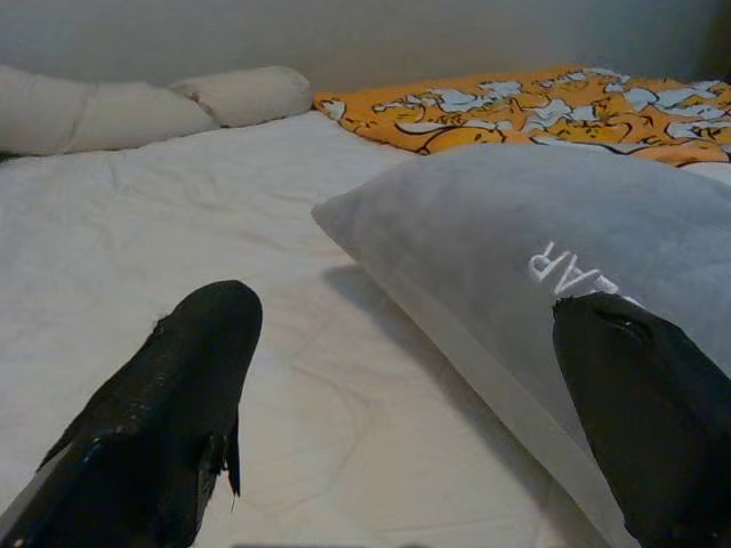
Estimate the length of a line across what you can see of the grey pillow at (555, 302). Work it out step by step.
Actual size ≈ 19.2 cm
Edges: (470, 381), (695, 176)
Size in the image = √((695 − 470)² + (381 − 176)²) = 304 px
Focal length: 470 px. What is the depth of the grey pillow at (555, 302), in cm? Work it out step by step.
Depth = focal length × actual size ÷ size in the image = 470 × 19.2 ÷ 304 = 29.7 cm
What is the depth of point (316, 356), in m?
0.40
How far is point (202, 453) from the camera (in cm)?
7.2
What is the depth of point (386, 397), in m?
0.36
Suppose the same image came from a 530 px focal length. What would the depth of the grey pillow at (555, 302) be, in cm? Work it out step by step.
Depth = focal length × actual size ÷ size in the image = 530 × 19.2 ÷ 304 = 33.5 cm
